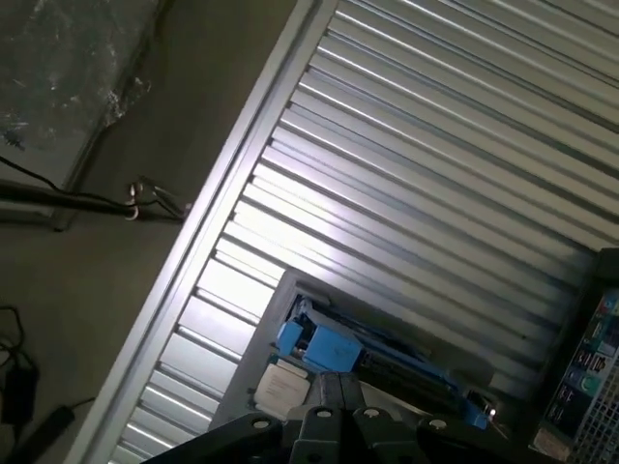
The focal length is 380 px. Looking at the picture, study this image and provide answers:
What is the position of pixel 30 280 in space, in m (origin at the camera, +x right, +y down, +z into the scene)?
(-0.908, 0.145, 1.228)

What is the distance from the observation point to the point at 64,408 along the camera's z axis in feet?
3.936

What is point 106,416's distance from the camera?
1.173ft

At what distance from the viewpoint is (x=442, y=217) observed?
0.358 m

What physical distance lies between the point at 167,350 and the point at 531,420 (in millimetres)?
338

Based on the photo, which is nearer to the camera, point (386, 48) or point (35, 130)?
point (386, 48)

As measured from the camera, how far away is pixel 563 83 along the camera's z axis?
36.2 centimetres

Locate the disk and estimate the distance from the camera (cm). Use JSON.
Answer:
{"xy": [382, 365], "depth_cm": 20.3}

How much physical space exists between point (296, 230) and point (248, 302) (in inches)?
3.20

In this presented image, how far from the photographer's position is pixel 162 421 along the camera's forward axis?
0.356 m

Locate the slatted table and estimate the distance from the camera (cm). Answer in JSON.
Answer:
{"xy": [436, 174], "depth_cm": 36.0}

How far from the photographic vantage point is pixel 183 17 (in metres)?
1.245

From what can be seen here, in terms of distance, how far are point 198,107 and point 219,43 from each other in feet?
0.732

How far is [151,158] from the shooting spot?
3.983 feet

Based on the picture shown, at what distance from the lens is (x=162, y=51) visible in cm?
123.6

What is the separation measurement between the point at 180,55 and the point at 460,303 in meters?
1.230

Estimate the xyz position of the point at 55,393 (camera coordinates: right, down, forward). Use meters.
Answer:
(-0.809, 0.504, 1.203)

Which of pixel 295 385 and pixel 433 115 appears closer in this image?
pixel 295 385

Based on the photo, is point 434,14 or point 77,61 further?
point 77,61
